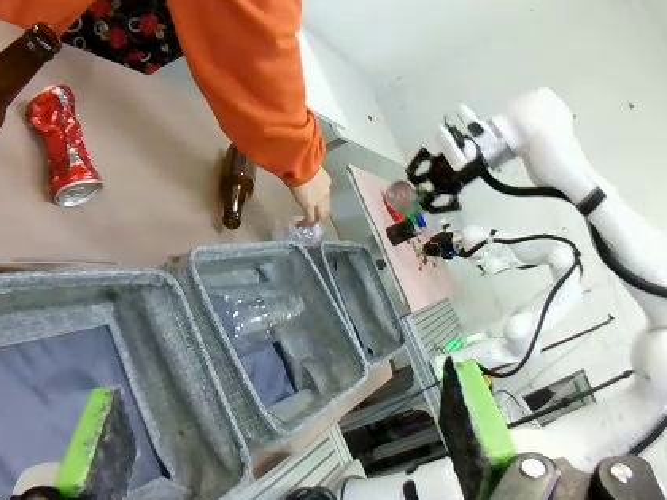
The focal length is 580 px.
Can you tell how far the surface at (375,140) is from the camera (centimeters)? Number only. 272.9
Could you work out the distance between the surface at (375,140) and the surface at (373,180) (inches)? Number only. 16.8
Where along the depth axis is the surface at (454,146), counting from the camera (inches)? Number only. 38.3
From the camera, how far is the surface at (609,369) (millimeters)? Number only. 3118
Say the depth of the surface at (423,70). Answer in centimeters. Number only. 389.9
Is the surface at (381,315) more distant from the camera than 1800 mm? Nope.
